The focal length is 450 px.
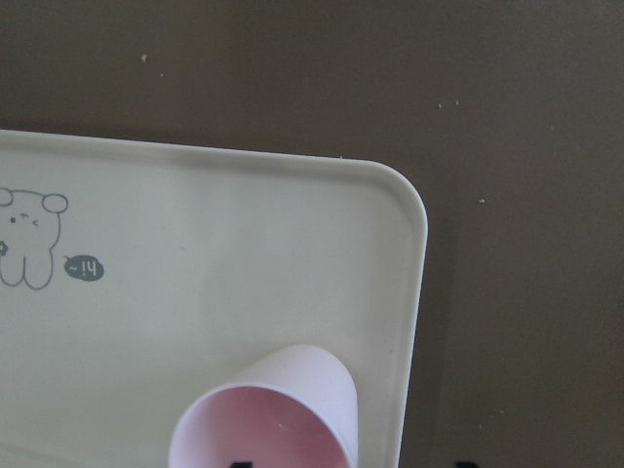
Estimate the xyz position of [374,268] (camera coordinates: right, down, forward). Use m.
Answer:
(0.033, 0.019, 0.240)

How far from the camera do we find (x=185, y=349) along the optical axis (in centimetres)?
26.8

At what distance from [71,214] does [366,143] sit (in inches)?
7.33

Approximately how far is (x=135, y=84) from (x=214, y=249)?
10.9 cm

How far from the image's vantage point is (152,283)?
270mm

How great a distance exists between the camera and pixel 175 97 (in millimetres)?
261

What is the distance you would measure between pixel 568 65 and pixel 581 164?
0.157ft

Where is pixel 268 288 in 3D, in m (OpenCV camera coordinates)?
(-0.025, 0.031, 0.254)

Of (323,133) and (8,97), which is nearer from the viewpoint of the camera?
(323,133)

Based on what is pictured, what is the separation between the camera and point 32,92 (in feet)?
0.925

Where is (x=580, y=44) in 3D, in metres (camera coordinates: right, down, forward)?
(0.128, -0.090, 0.215)

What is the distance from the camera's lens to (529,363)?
0.749 ft

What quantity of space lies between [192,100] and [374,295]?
15.1 centimetres

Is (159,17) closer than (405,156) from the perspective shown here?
No

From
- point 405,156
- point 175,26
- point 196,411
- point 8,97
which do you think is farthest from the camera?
point 8,97

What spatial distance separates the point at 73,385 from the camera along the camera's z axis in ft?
0.942

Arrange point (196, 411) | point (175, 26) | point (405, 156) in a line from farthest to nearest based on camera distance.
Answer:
point (175, 26)
point (405, 156)
point (196, 411)

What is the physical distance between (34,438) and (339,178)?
0.263 m

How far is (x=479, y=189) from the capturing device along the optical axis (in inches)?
8.99

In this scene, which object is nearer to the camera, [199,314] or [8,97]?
[199,314]

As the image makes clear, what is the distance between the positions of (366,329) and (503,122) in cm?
12.7

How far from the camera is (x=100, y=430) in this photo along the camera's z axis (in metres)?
0.284

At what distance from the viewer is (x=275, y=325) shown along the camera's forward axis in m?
0.255
